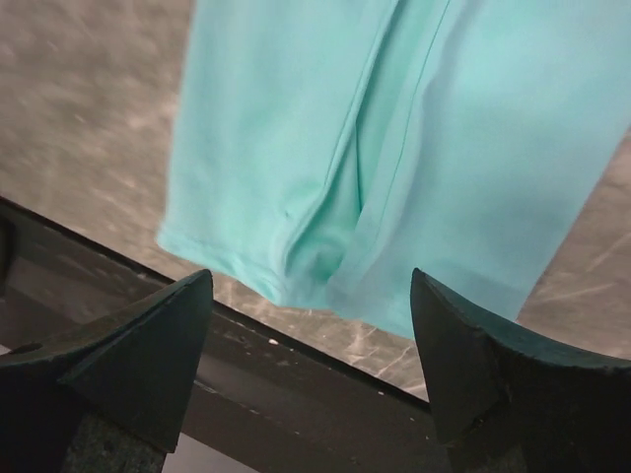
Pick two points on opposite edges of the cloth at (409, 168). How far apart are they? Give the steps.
True span ≈ 24.1 cm
Endpoints: (170, 168), (603, 168)
Span in the image = 603 − 170 = 433 px
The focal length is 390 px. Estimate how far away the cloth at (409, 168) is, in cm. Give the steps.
Distance from the camera = focal length × true span / span in the image = 390 × 24.1 / 433 = 21.7 cm
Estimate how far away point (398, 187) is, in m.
0.214
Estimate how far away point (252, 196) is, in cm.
23.6
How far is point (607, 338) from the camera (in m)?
0.211
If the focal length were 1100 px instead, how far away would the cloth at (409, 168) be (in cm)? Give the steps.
Distance from the camera = focal length × true span / span in the image = 1100 × 24.1 / 433 = 61.2 cm
